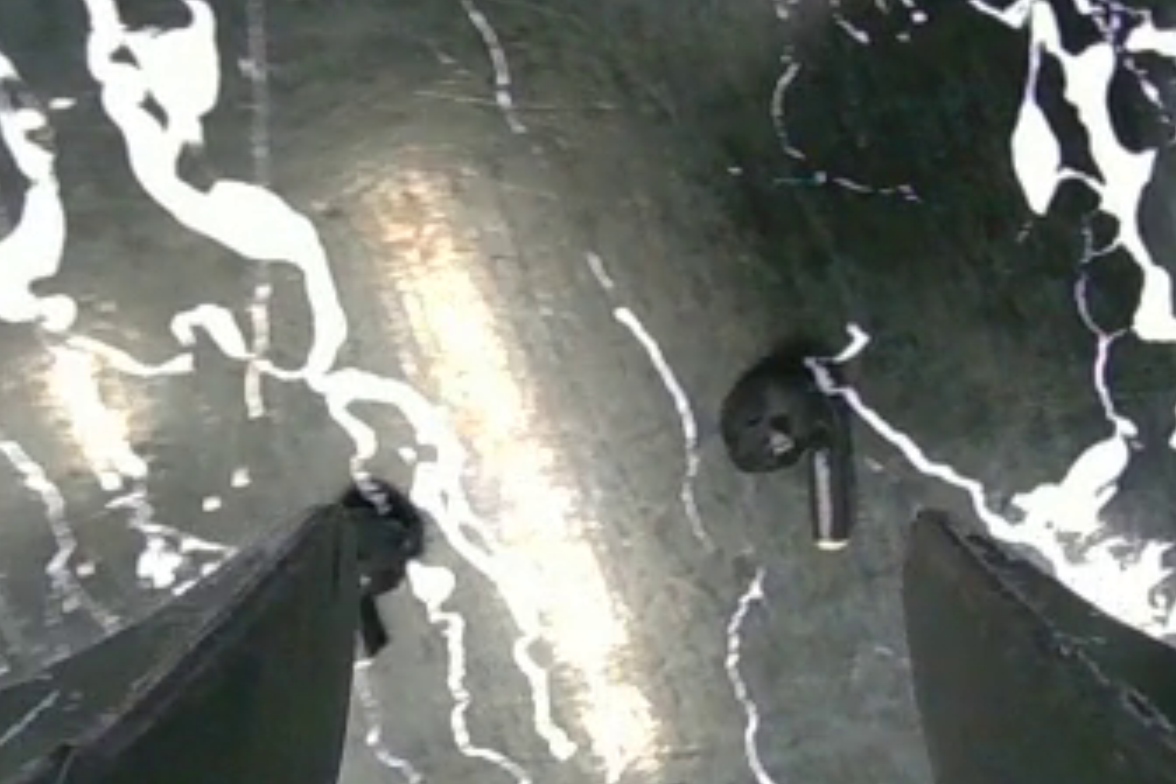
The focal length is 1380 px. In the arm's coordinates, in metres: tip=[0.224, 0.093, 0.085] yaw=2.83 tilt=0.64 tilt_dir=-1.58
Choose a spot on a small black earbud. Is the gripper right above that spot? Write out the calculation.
Small black earbud: pixel (785, 435)
Spot straight below the gripper: (731, 359)
Error right in the picture ~ 0.009 m
Error up in the picture ~ -0.010 m
Picture right, in the arm's axes = (cos(yaw), sin(yaw)) = (cos(2.83), sin(2.83)) = (-0.952, 0.307)
Picture up, in the arm's axes = (-sin(yaw), cos(yaw)) = (-0.307, -0.952)
Move = error right * picture right + error up * picture up = 0.009 * (-0.952, 0.307) + (-0.010) * (-0.307, -0.952) = (-0.005, 0.012) m
New position = tip + move = (0.224, 0.093) + (-0.005, 0.012) = (0.219, 0.105) m
Length of the move = sqrt((-0.005)**2 + 0.012**2) = 0.013 m
Lined up (within 0.02 m)? 0.013 < 0.02, so yes
